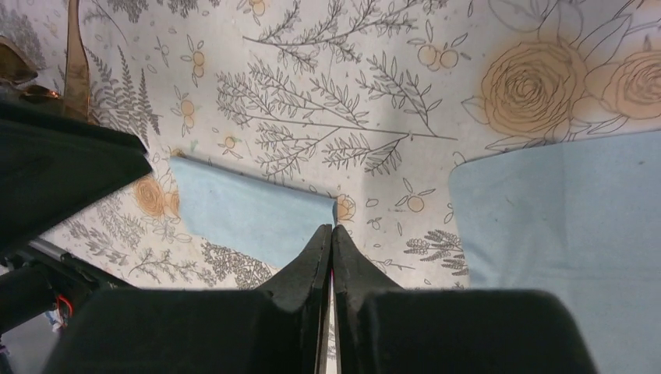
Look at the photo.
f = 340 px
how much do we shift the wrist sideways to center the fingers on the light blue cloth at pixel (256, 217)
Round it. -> 2 inches left
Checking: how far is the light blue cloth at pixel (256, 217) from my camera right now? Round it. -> approx. 9 inches
